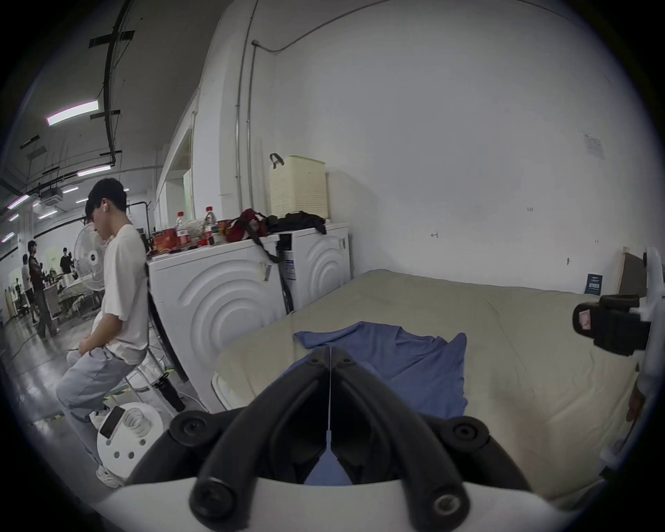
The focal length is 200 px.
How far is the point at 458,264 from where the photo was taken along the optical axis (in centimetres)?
110.0

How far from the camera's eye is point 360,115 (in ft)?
3.944

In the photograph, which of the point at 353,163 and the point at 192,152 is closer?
the point at 353,163

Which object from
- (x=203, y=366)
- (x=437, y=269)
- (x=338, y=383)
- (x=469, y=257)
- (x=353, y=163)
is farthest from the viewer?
(x=353, y=163)

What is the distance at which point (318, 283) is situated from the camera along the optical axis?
1.149 m

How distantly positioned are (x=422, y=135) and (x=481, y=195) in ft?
1.777

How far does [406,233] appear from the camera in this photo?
4.173ft

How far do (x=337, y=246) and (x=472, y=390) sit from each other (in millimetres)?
1091

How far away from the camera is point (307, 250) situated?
1047 mm

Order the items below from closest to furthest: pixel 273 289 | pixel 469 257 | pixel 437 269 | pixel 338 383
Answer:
pixel 338 383, pixel 273 289, pixel 469 257, pixel 437 269

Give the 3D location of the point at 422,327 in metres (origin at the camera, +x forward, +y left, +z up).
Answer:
(0.634, -0.319, -0.218)

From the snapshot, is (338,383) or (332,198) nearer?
(338,383)

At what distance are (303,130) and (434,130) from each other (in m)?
1.147

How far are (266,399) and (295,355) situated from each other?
21.22 inches

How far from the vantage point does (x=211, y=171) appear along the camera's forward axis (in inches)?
56.59

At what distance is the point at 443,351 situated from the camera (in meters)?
0.460

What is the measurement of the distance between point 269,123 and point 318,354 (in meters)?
2.269

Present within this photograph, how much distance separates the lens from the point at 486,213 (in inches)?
36.35

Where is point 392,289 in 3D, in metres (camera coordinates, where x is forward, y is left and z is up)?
(0.996, -0.312, -0.120)

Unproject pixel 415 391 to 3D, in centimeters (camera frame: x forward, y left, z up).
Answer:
(37.3, -19.1, -29.2)

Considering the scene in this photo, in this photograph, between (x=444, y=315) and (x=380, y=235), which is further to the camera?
(x=380, y=235)

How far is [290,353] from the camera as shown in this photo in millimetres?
557

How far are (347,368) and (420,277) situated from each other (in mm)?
1193
